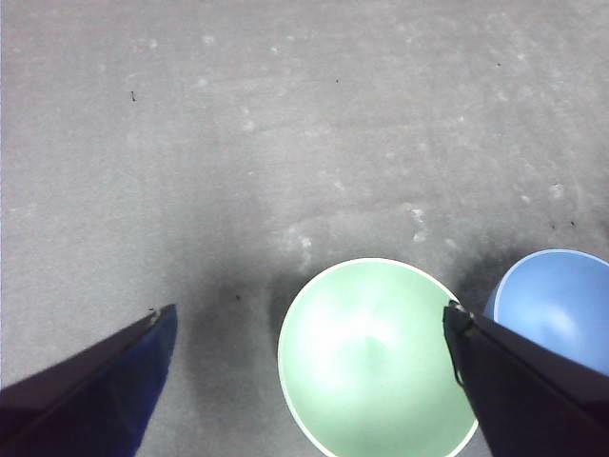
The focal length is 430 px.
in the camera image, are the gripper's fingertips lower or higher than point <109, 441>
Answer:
higher
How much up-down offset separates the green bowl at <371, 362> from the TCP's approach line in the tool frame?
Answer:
down by 16.5 cm
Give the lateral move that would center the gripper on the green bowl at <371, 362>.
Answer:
right by 5.1 cm
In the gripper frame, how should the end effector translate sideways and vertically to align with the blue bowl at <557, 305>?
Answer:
right by 23.1 cm / down by 13.9 cm
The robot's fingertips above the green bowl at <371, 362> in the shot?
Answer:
yes
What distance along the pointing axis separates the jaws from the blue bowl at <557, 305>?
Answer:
24.4 cm
